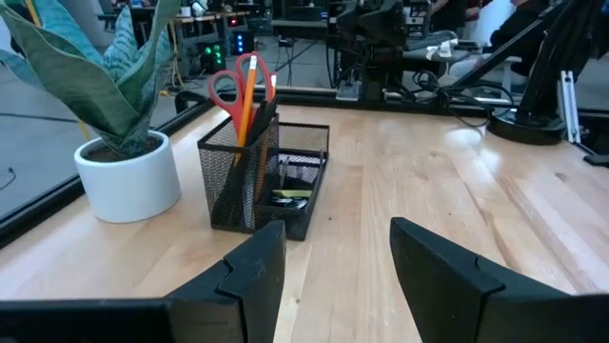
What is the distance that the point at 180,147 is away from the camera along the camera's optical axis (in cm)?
52.2

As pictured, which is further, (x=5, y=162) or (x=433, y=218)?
(x=5, y=162)

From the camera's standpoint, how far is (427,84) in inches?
27.21

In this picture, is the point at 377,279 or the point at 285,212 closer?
the point at 377,279

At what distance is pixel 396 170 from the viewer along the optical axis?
46.4cm

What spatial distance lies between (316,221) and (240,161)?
4.60 inches

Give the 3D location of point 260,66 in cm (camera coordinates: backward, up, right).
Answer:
(-34.3, 12.1, -5.2)

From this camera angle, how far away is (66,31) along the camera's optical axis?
12.50 inches

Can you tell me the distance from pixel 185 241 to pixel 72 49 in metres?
0.199

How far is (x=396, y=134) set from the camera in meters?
0.589

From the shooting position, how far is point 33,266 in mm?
288

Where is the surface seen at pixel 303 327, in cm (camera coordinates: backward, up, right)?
(-23.8, -11.8, -0.3)

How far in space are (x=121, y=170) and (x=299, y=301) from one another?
224 mm

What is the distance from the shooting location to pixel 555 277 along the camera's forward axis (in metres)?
0.282

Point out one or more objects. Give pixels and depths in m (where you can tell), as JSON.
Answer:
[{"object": "red-handled scissors", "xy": [225, 88]}, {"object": "white pot", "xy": [128, 178], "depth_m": 0.323}, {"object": "organizer", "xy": [231, 181], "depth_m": 0.304}, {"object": "orange pencils", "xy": [249, 90], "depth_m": 0.328}]

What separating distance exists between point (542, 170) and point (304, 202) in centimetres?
39.8

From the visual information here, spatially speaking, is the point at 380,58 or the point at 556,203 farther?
the point at 380,58

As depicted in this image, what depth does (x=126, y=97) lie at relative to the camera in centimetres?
29.2
